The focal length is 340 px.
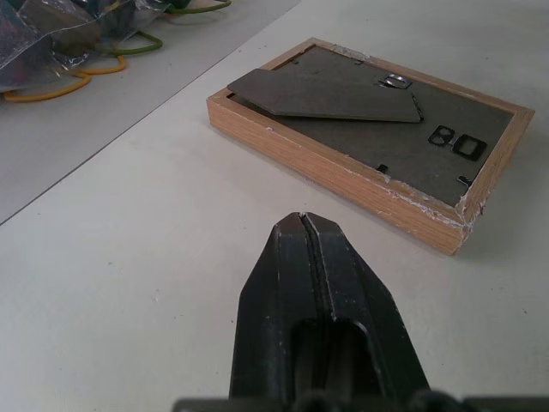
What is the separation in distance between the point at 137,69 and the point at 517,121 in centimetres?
30.5

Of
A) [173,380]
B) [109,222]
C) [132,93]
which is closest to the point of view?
[173,380]

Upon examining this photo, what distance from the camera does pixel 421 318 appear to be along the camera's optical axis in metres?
0.155

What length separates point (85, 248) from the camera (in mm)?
180

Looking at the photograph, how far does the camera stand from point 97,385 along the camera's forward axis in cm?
13.6

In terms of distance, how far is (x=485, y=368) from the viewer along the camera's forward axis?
14.0cm

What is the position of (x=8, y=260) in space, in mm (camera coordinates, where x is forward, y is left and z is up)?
(176, 141, -28)

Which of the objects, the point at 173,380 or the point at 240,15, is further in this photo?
the point at 240,15

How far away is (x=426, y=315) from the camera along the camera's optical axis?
156 mm

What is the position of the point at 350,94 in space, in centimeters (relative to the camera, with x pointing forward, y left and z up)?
(23.0, -5.2, 7.7)

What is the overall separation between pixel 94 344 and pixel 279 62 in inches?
8.99

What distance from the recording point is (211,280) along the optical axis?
6.63 inches

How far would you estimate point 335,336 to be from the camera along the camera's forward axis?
61 mm

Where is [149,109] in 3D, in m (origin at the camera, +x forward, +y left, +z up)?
(0.264, 0.098, 0.077)

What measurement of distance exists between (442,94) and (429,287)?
147mm

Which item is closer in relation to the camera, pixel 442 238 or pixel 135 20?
pixel 442 238

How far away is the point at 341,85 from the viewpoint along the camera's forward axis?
0.239 metres

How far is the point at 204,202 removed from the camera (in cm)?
20.1

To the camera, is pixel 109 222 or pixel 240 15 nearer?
pixel 109 222

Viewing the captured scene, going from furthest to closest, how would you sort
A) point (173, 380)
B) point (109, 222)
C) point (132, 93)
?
point (132, 93)
point (109, 222)
point (173, 380)

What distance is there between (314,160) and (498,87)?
197 mm

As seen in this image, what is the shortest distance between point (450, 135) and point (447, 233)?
0.075 m

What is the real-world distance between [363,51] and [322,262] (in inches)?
12.17
